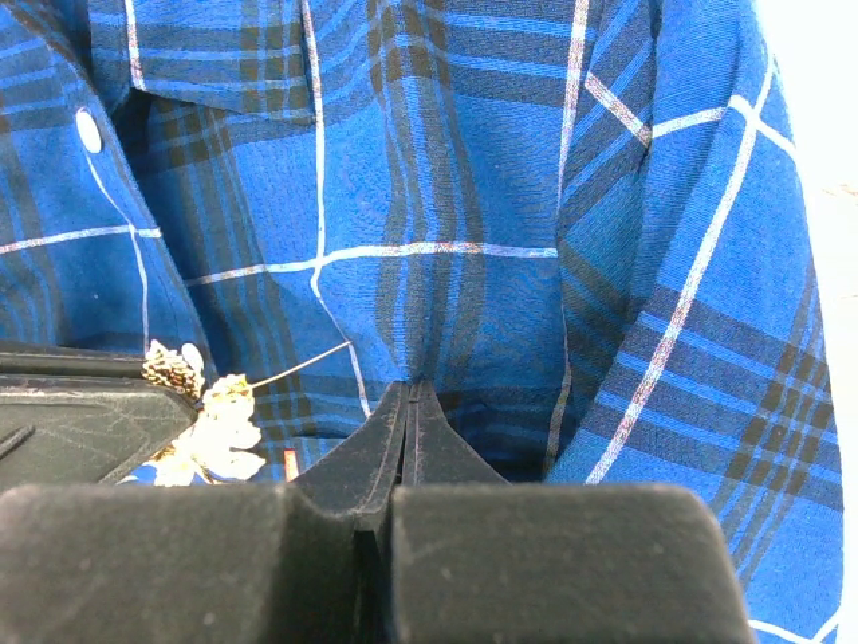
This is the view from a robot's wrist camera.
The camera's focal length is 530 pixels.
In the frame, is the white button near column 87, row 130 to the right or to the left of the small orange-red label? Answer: Left
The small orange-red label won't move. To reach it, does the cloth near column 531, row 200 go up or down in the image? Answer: Down
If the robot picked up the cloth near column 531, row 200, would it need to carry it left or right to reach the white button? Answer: Left
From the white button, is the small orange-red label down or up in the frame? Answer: Down
